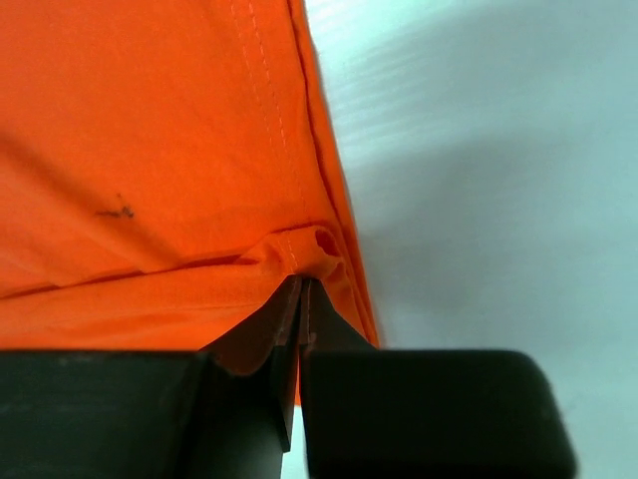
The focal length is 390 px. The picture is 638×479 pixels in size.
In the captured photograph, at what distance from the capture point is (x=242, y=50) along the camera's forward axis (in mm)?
123

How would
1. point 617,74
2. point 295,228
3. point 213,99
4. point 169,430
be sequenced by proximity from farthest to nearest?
1. point 295,228
2. point 213,99
3. point 617,74
4. point 169,430

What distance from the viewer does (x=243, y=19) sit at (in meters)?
0.118

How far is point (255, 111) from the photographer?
5.22 inches

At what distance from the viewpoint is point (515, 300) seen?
15.7 centimetres

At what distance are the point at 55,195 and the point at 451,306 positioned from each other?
17.8cm

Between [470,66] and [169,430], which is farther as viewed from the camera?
[470,66]

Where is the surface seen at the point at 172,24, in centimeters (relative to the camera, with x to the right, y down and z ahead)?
(-4.7, -7.0, 12.3)

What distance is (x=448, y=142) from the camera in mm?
128

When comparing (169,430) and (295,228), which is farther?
(295,228)

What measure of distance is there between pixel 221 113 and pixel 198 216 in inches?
1.81

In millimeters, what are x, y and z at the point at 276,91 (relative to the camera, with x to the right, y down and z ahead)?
(-14, -50, 127)

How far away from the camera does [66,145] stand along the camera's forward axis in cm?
15.7

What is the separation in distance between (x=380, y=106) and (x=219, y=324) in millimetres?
125

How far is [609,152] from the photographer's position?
11.9 cm

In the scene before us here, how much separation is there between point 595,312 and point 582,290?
13mm

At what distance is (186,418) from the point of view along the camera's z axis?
37 millimetres
